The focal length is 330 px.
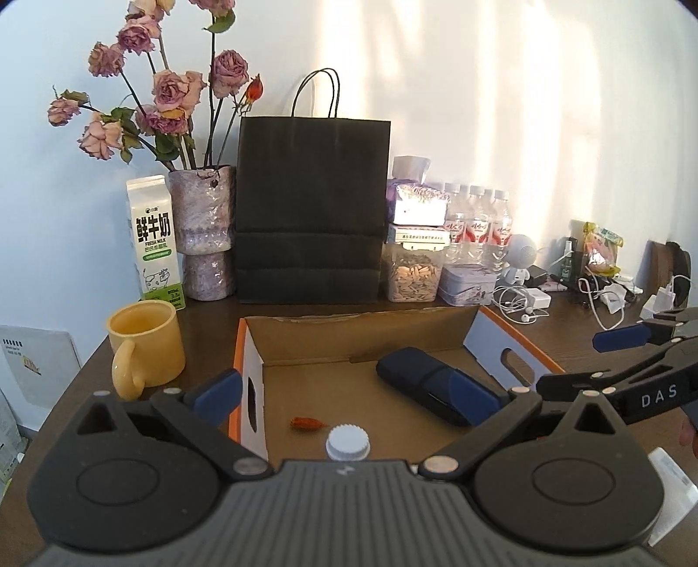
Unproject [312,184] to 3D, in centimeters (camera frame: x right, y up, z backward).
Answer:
(-5.8, 17.6, -51.8)

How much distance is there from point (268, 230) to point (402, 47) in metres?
0.468

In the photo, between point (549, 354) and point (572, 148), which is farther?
point (572, 148)

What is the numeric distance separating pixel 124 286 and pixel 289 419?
0.581m

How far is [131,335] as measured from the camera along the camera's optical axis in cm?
30.3

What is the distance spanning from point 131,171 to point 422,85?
637 mm

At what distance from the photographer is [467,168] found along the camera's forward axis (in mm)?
647

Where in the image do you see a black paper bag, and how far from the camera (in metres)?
(312, 210), 0.533 metres

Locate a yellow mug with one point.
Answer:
(146, 349)

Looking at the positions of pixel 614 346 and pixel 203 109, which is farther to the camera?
pixel 203 109

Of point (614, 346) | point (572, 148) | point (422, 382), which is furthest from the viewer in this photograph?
point (572, 148)

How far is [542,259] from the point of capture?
0.762 meters

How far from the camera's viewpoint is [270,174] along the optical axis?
1.656 feet

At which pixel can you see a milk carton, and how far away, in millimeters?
[155, 242], 461 millimeters

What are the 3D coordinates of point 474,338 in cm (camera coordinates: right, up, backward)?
(18.5, -6.9, -44.6)

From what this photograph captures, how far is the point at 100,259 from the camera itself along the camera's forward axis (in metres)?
0.606

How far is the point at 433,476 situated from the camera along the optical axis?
0.185 feet

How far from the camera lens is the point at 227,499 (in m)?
0.047

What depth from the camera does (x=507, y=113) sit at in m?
0.604

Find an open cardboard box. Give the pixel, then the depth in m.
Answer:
(362, 345), 0.422 m

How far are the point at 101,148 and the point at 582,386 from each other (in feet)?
1.920
